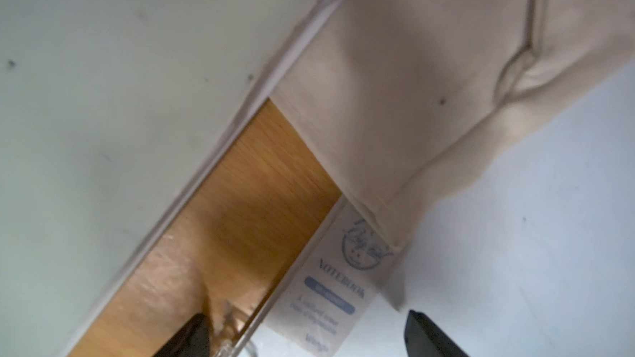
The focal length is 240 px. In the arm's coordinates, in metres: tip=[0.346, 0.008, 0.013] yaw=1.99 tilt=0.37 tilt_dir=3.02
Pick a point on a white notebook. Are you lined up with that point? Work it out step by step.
White notebook: at (529, 230)
Where the gripper would land: (301, 316)
Error right in the image ≈ 0.098 m
Error up in the image ≈ 0.031 m
Image right, in the arm's axes = (cos(yaw), sin(yaw)) = (cos(1.99), sin(1.99)) = (-0.407, 0.913)
Image up, in the arm's axes = (-sin(yaw), cos(yaw)) = (-0.913, -0.407)
Move = error right × image right + error up × image up = 0.098 × (-0.407, 0.913) + 0.031 × (-0.913, -0.407) = (-0.068, 0.077) m
New position = tip + move = (0.346, 0.008) + (-0.068, 0.077) = (0.278, 0.085) m
Length of the move = √((-0.068)² + 0.077²) = 0.103 m
Lined up (within 0.02 m)? 0.103 ≥ 0.02, so no
